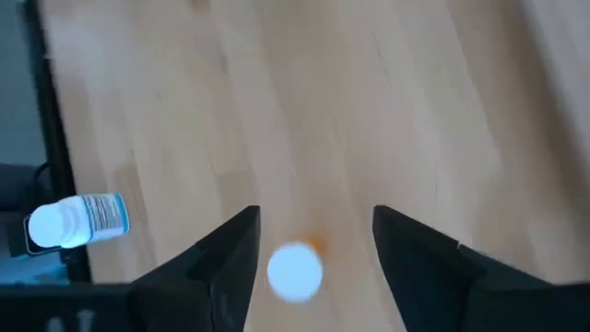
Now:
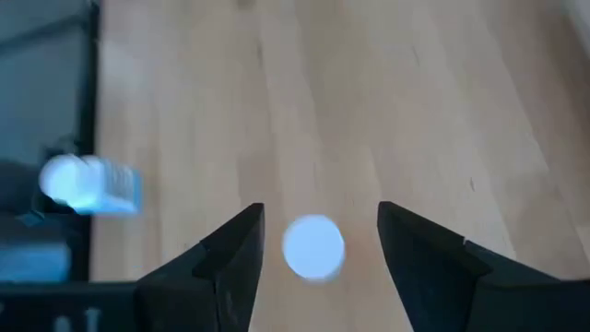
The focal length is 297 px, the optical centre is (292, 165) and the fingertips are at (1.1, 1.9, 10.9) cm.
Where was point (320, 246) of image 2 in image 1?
[300, 270]
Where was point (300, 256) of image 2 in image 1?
[284, 281]
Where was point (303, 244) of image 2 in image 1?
[285, 270]
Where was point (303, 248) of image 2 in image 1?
[285, 273]
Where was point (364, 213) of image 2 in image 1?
[343, 220]
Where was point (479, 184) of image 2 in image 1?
[442, 186]
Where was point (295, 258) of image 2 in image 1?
[279, 283]
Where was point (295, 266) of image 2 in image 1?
[279, 288]
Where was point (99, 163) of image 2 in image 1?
[79, 201]
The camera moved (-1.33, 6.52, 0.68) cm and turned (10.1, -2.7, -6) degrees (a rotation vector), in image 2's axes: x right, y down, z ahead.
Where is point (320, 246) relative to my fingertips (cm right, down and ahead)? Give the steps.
In image 1: (300, 270)
Lens distortion: small
With the camera's turn undone = (300, 270) rotated by (-10.1, 2.7, 6) degrees = (300, 335)
Parallax in y = 335 − 246 = 89 px
Pixels from centre = 335 − 165 = 170 px
Depth = (focal length × move down − pixels from centre × move ahead) / parallax = (297 × 6.52 − 170 × 0.68) / 89 = (1936.44 − 115.6) / 89 = 1820.84 / 89 = 20.5 cm
Right of the camera = (x − centre x) × depth / focal length = (320 − 292) × 20.5 / 297 = 1.9 cm
Down from the camera = (y − centre y) × depth / focal length = (246 − 165) × 20.5 / 297 = 5.6 cm
From the fingertips = (right, down, depth) − fingertips = (1.9, 5.6, 20.5) − (1.1, 1.9, 10.9) = (0.8, 3.7, 9.6) cm
Between the fingers? no
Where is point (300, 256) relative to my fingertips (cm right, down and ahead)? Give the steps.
In image 1: (284, 281)
Lens distortion: small
With the camera's turn undone = (284, 281) rotated by (-10.1, 2.7, 6) degrees = (282, 345)
Parallax in y = 345 − 256 = 89 px
Pixels from centre = 345 − 165 = 180 px
Depth = (focal length × move down − pixels from centre × move ahead) / parallax = (297 × 6.52 − 180 × 0.68) / 89 = (1936.44 − 122.4) / 89 = 1814.04 / 89 = 20.4 cm
Right of the camera = (x − centre x) × depth / focal length = (300 − 292) × 20.4 / 297 = 0.5 cm
Down from the camera = (y − centre y) × depth / focal length = (256 − 165) × 20.4 / 297 = 6.3 cm
From the fingertips = (right, down, depth) − fingertips = (0.5, 6.3, 20.4) − (1.1, 1.9, 10.9) = (-0.6, 4.4, 9.5) cm
Between the fingers? no
